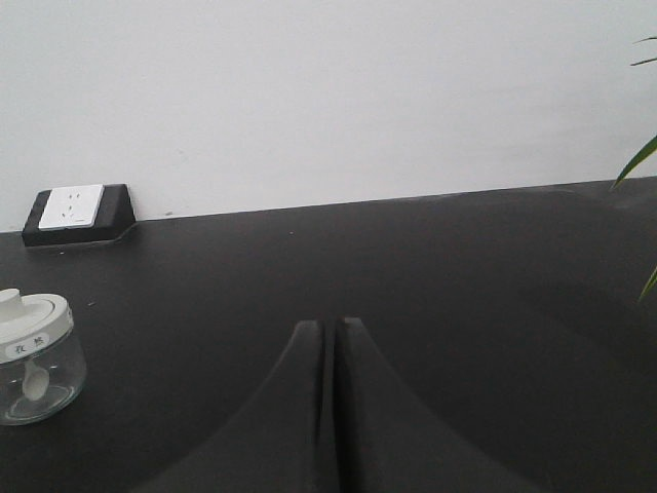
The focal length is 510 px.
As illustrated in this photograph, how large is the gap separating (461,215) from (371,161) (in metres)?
0.185

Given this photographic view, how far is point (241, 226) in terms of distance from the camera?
31.62 inches

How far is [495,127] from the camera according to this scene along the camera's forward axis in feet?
2.774

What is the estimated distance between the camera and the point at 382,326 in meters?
0.491

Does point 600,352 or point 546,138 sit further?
point 546,138

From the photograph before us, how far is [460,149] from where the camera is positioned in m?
0.856

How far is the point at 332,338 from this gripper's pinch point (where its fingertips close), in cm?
36.5

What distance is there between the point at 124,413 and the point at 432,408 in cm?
24.0

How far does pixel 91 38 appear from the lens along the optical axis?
0.781m

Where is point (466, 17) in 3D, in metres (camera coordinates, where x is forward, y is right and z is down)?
(0.783, 0.209, -0.321)

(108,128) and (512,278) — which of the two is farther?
(108,128)

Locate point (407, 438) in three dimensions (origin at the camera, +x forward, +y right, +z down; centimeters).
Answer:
(7.2, 1.1, 3.0)

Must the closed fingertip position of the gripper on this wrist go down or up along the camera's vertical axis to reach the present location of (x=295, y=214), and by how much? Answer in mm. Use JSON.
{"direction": "up", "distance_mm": 53}

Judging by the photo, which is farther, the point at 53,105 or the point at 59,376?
the point at 53,105

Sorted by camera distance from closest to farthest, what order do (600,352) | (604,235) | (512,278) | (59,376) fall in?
(59,376) < (600,352) < (512,278) < (604,235)

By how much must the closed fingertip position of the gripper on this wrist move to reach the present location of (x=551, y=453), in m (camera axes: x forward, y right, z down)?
(0.209, 0.143, 0.116)

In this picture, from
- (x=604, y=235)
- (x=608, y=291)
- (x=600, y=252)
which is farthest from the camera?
(x=604, y=235)

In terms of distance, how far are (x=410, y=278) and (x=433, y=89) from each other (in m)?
0.375

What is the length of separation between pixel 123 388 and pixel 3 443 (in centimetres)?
9.1

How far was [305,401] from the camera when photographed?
8.2 cm

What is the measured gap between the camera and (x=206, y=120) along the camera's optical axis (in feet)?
2.717

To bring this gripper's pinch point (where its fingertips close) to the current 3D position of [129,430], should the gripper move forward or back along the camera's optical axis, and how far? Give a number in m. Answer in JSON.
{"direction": "forward", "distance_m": 0.264}

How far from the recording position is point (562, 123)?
2.779 ft

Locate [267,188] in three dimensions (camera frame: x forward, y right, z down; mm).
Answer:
(869, -106, -68)

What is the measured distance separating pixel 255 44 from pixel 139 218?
354mm

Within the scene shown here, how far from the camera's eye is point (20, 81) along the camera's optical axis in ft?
2.634

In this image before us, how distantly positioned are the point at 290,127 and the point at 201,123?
14.3cm
